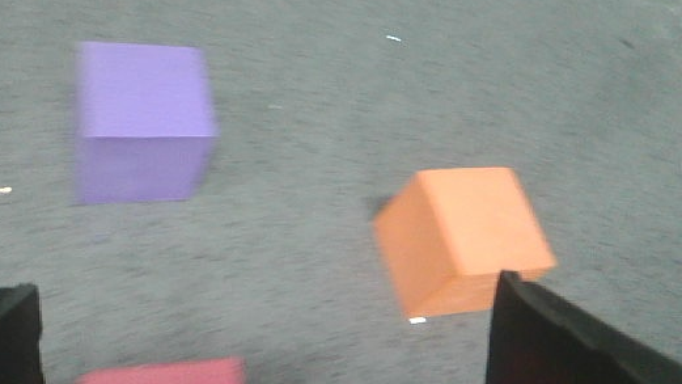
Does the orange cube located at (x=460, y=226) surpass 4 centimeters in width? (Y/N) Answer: Y.
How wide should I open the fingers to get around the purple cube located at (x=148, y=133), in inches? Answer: About 2.6 inches.
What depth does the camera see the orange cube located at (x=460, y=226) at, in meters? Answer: About 0.326 meters.
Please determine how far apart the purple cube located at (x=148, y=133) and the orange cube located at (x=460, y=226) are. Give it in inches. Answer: About 6.4 inches.
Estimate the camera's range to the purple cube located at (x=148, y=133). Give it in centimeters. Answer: About 30.5 centimeters.
